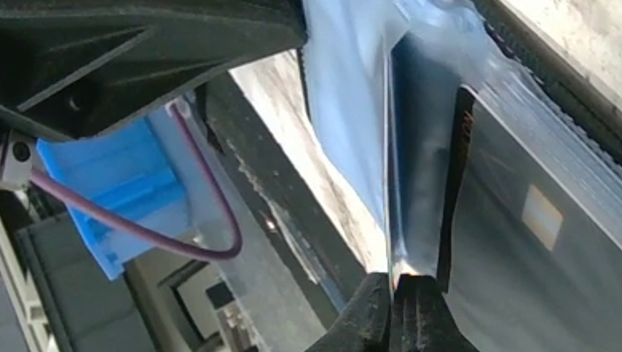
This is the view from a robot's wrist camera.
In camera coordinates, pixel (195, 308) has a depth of 137 cm.
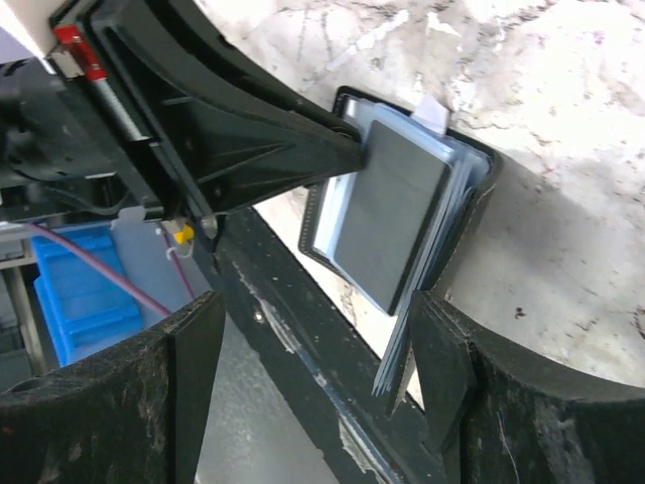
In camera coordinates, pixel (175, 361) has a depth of 10 cm.
